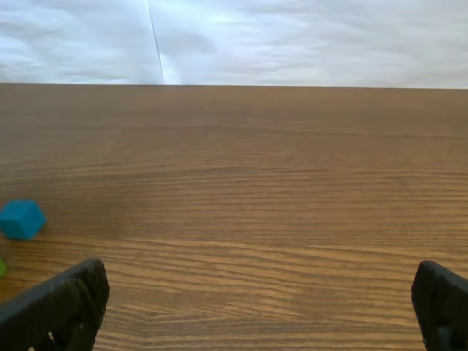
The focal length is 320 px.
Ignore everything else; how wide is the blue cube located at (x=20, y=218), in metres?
Something like 0.041 metres.
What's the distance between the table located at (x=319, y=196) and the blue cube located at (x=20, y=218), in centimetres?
Around 29.9 centimetres, point to point.
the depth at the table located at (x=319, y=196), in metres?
0.357 metres.
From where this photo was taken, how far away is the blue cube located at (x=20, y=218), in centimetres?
It's about 30.0 centimetres away.
